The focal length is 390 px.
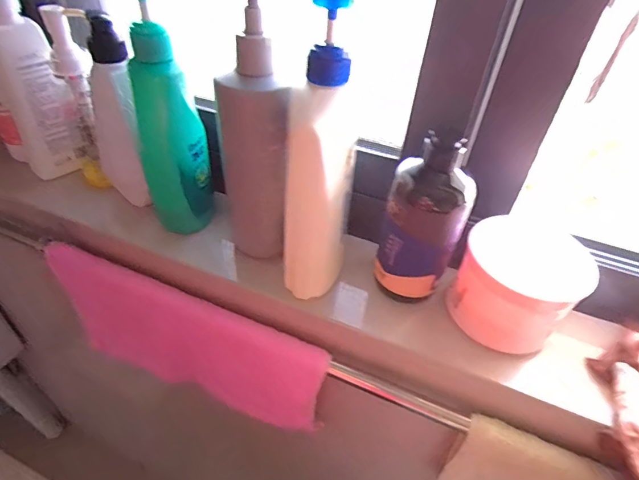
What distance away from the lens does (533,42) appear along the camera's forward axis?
33.3 cm

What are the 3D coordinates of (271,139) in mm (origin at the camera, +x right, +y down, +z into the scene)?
(-41, -86, 338)

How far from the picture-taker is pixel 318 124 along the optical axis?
0.280 metres

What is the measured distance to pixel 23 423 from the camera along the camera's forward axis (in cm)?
126.2

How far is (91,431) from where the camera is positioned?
4.337ft

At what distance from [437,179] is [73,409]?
149.5 centimetres

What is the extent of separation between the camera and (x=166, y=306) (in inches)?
18.04

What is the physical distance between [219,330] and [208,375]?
108 mm

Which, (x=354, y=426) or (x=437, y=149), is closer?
(x=437, y=149)

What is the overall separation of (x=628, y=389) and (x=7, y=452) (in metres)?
1.628

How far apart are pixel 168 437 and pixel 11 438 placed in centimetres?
47.4

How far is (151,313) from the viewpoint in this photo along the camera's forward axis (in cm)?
47.7

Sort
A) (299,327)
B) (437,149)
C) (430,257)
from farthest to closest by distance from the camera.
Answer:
1. (299,327)
2. (430,257)
3. (437,149)

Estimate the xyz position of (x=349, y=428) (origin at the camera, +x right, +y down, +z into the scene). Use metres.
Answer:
(0.106, 0.658, 1.370)

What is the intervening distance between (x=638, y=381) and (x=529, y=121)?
0.245 metres

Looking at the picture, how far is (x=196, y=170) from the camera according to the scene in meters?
0.428

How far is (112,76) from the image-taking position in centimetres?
38.6

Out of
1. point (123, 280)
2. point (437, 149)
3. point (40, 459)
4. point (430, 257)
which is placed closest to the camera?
point (437, 149)

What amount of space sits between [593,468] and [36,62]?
2.277 ft

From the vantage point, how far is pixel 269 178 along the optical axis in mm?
369

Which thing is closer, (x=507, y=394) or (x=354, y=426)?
(x=507, y=394)

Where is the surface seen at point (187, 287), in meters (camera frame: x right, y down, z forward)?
(-0.146, 0.052, 0.434)

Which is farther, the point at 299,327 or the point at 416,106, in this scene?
the point at 299,327
